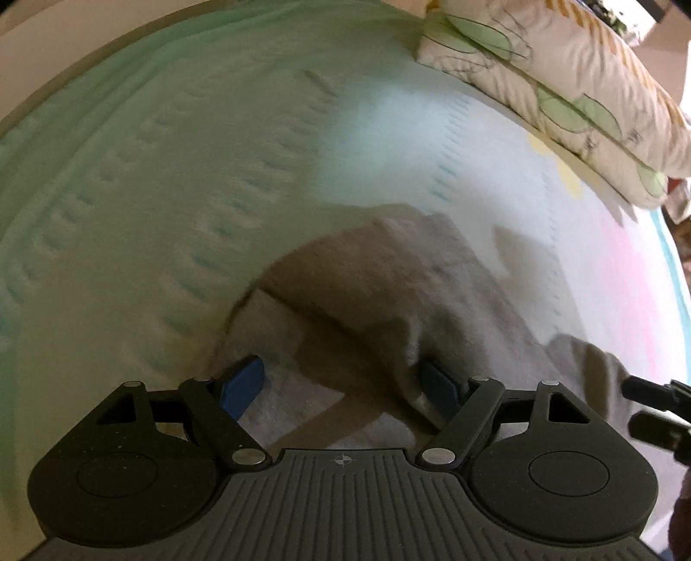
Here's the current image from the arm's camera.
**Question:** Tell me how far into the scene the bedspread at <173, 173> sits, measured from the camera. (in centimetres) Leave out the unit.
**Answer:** 18.8

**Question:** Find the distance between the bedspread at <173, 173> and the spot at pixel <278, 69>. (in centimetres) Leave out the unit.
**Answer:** 19.0

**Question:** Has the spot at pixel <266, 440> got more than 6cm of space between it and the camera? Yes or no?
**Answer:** Yes

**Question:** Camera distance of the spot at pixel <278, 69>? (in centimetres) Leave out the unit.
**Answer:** 27.9

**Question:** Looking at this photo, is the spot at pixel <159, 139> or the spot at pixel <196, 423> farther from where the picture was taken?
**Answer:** spot at pixel <159, 139>

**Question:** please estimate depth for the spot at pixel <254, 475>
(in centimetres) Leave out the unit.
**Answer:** 5.5

